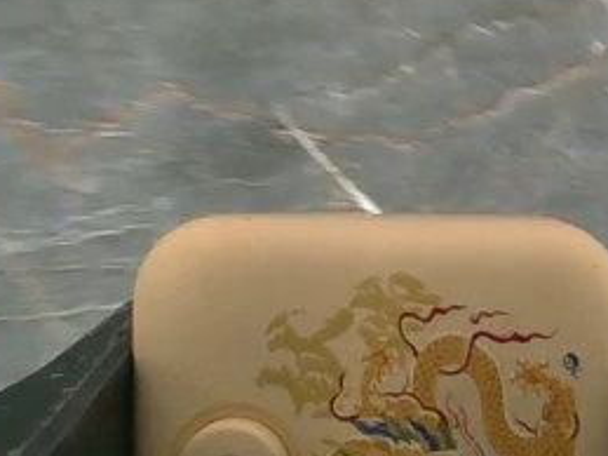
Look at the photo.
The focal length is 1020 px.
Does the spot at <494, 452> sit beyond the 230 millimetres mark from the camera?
No
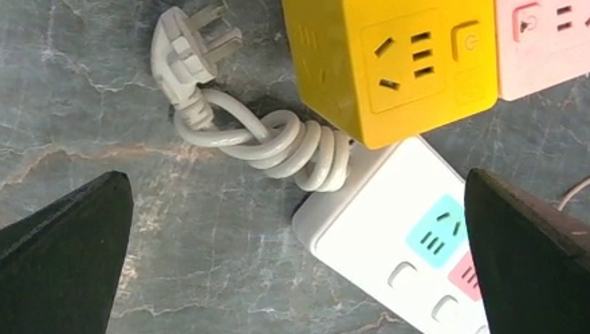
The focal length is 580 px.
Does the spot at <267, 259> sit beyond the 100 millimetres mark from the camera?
Yes
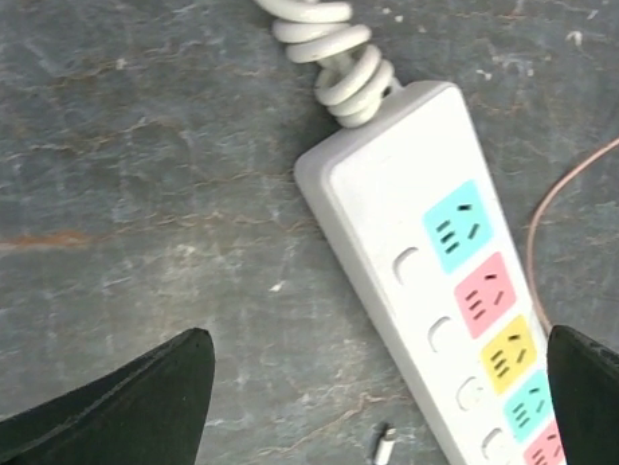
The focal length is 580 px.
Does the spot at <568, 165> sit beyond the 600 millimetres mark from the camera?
No
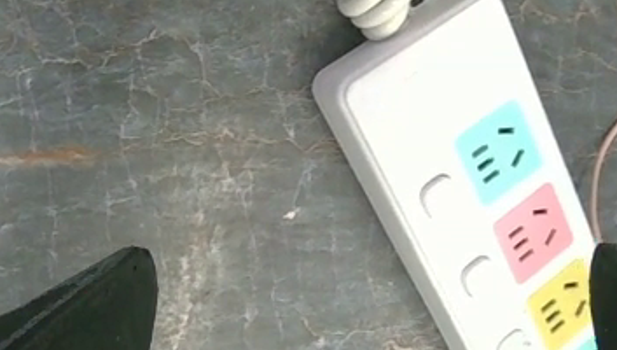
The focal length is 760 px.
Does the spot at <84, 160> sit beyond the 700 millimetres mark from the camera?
No
